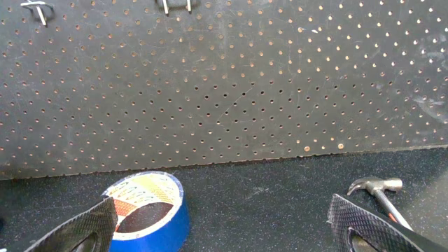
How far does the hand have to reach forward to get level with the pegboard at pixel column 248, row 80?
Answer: 23.1 cm.
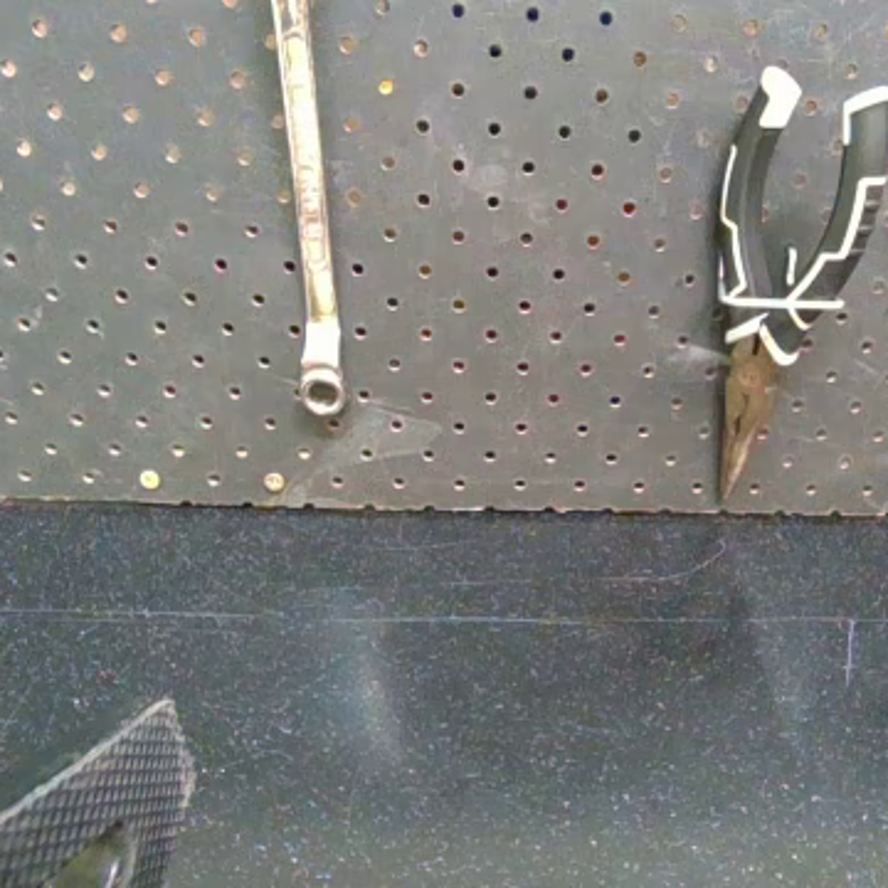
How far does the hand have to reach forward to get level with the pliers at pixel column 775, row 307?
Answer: 21.0 cm.
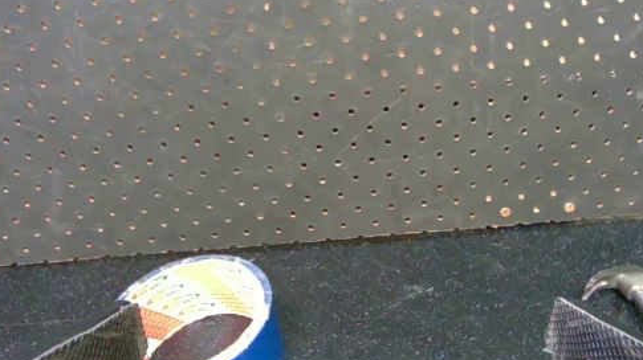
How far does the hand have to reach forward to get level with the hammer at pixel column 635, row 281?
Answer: 14.0 cm.
